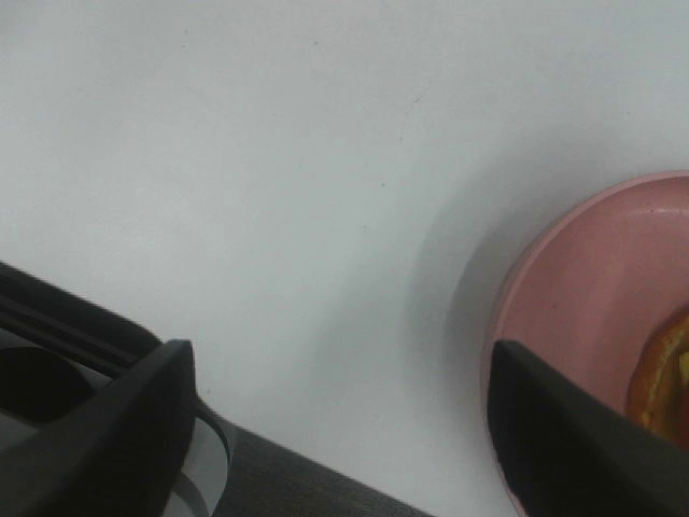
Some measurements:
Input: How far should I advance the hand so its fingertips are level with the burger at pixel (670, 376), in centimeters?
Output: 10.6 centimeters along the approach axis.
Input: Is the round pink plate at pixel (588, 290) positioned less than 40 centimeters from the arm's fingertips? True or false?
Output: True.
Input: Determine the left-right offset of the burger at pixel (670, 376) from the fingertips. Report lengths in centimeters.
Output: Just about 15.1 centimeters right.
